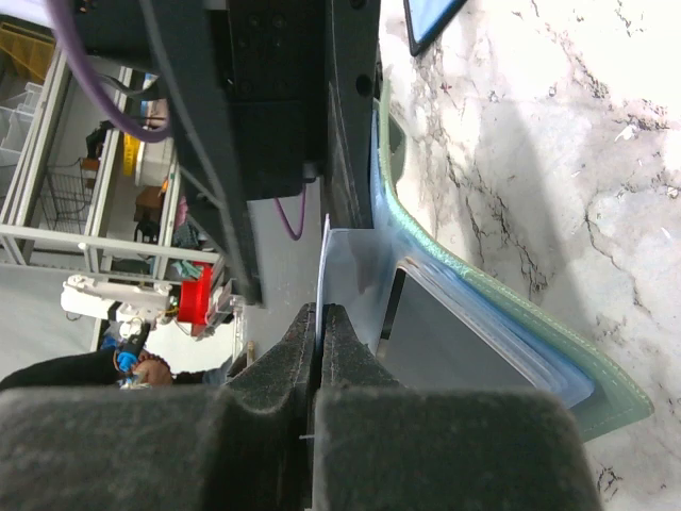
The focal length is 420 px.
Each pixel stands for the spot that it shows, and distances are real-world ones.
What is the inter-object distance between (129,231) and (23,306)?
0.69 m

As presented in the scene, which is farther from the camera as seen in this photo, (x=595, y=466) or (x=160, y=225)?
(x=160, y=225)

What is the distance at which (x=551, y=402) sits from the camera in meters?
0.03

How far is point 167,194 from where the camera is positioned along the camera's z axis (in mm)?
2204

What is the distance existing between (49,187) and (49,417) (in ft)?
8.36

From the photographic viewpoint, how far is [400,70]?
14.72 inches

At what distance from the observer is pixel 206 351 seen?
1.23 meters

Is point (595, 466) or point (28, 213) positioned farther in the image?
point (28, 213)

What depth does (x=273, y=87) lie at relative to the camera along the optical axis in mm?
181

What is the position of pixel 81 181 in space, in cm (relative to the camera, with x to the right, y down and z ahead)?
(-136.3, -40.0, 214.4)

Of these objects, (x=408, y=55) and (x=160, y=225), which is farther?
(x=160, y=225)

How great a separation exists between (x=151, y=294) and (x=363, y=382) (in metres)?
1.09

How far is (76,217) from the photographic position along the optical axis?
2.16m

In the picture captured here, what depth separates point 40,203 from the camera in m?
2.04

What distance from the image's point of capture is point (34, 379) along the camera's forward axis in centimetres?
102.5

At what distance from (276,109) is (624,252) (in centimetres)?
16.3

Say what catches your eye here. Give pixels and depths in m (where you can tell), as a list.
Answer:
- holder (500, 319)
- pale bluish credit card (341, 266): 0.155 m

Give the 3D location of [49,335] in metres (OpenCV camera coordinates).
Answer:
(-1.614, 0.423, 2.258)
